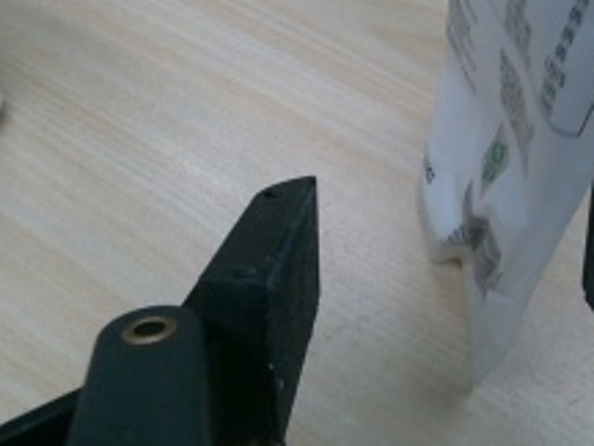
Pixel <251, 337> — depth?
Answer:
Close to 7.4 centimeters.
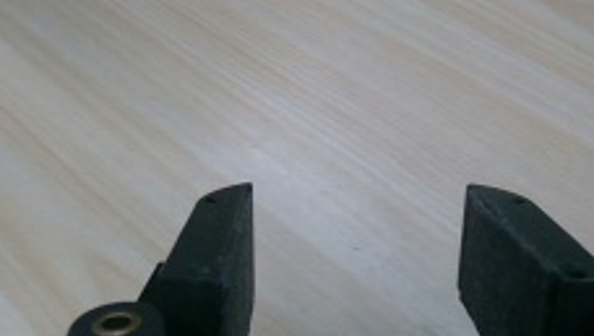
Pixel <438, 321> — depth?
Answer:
Close to 14.2 centimeters.
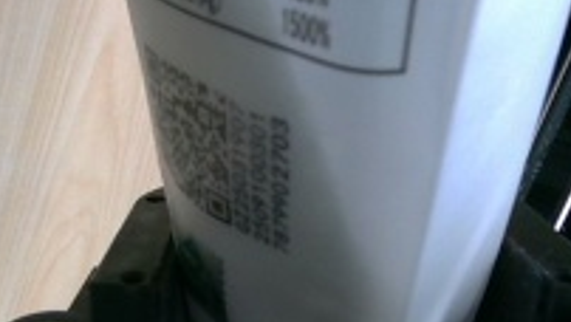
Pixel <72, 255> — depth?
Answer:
Close to 27.4 centimeters.
